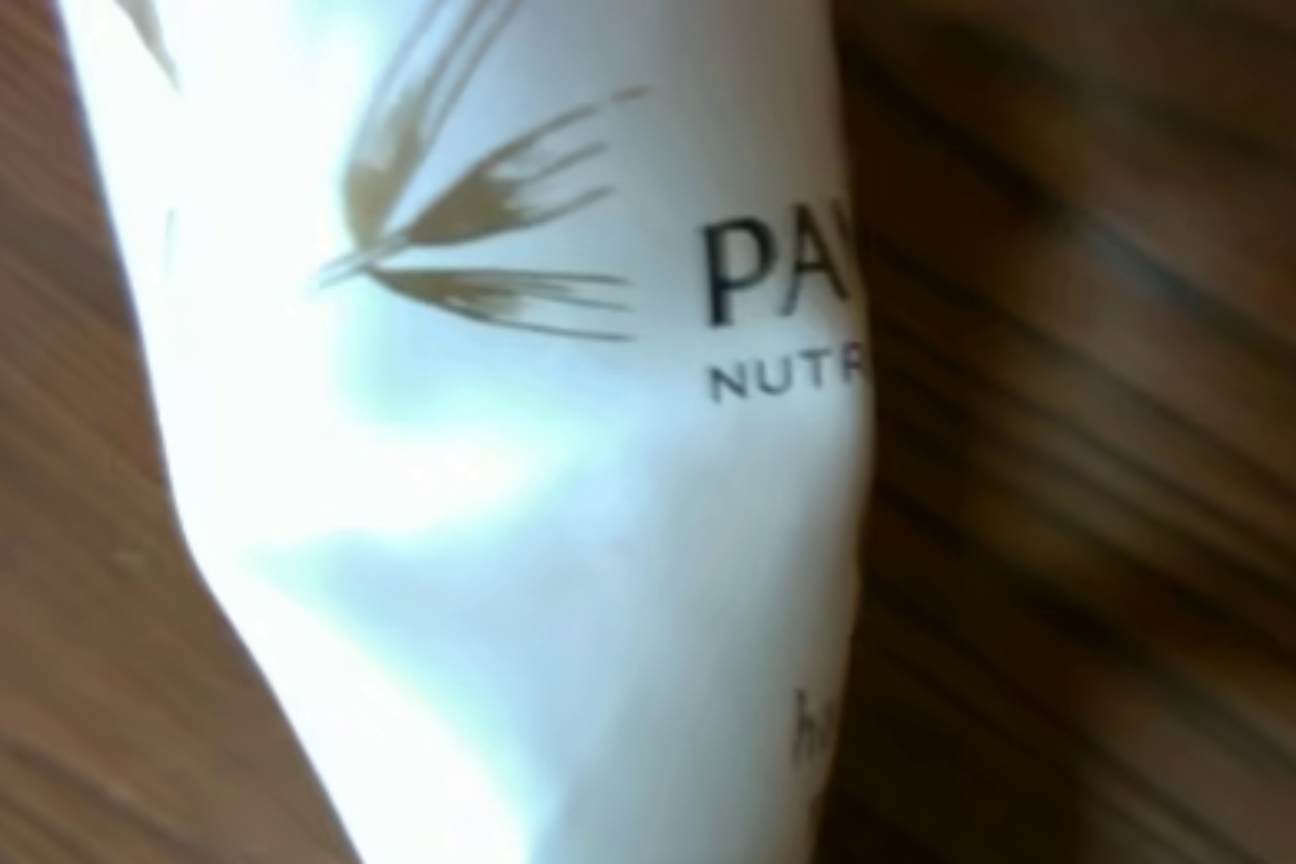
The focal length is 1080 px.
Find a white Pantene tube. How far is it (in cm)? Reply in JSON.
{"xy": [480, 201], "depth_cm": 6.2}
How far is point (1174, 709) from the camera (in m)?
0.11
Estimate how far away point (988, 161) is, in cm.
10.2
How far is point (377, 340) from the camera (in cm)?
6.5
